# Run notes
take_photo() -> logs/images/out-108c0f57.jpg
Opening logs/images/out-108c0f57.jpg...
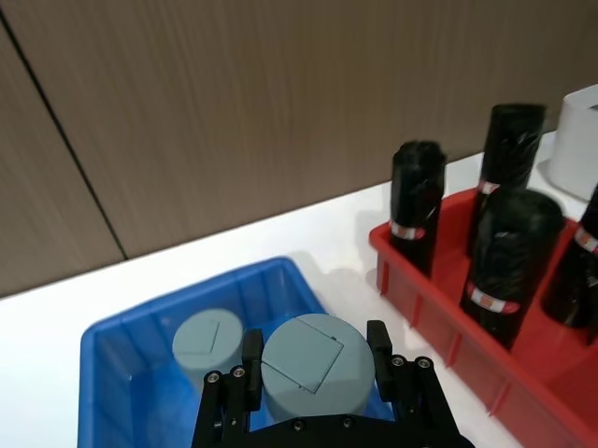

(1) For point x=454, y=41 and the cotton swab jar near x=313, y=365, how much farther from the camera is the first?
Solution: Close to 31.5 cm.
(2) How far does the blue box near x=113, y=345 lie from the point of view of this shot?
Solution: 29.0 cm from the camera.
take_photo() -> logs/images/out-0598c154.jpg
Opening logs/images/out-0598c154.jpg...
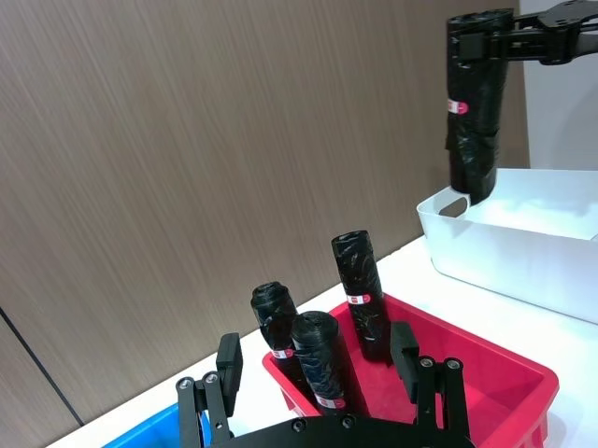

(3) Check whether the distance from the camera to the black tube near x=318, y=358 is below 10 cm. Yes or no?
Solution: no
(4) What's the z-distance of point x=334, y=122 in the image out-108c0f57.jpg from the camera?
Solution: Point x=334, y=122 in the image out-108c0f57.jpg sits about 47.1 cm away.
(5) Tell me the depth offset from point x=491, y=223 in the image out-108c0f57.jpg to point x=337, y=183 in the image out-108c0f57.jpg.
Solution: I'd say 30.6 cm.
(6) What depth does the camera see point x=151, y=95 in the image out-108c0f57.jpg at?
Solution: It's roughly 37.1 cm from the lens.
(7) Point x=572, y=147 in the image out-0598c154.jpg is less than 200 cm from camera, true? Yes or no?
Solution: yes
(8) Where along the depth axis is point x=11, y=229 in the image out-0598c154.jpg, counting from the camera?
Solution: Point x=11, y=229 in the image out-0598c154.jpg sits about 43.5 cm away.
